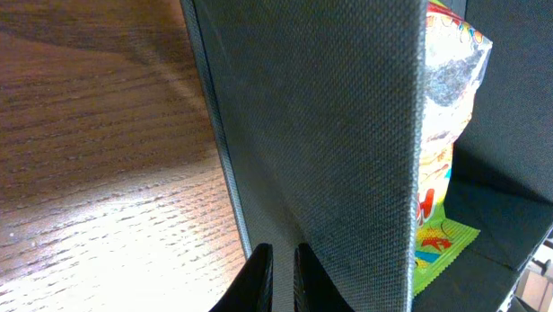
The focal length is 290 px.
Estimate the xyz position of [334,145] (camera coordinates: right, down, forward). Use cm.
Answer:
(1.3, -0.2, 6.7)

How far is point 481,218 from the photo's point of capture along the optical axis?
7.59 inches

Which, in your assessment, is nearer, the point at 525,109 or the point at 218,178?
the point at 218,178

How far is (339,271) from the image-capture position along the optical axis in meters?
0.083

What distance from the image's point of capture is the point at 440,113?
0.454 feet

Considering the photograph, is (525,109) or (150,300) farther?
(525,109)

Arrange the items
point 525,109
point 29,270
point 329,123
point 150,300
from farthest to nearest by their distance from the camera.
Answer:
1. point 525,109
2. point 150,300
3. point 29,270
4. point 329,123

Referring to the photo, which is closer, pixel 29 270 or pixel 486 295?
pixel 29 270

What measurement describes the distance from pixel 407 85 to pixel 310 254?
54 millimetres

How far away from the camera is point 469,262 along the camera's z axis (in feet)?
0.542

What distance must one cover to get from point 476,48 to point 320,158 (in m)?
0.115

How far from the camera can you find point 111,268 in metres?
0.105

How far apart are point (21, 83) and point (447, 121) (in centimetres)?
16.7

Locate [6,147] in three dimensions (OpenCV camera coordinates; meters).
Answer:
(-0.073, -0.002, 0.079)

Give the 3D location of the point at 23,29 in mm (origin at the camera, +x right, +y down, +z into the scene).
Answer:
(-65, -33, 75)

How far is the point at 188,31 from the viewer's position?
0.098 meters

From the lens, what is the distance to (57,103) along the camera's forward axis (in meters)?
0.083

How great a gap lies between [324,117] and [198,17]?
62 mm

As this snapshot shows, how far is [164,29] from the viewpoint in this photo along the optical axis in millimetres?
94

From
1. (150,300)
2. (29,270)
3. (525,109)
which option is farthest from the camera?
(525,109)

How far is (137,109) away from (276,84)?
1.96 inches

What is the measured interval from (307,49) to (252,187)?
61 millimetres

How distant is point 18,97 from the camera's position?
0.256 feet
